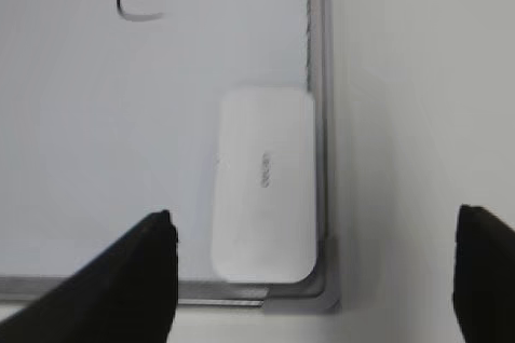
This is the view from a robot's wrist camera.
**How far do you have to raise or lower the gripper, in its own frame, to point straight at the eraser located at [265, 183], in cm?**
9.3 cm down

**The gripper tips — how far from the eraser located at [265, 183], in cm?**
21.4 cm

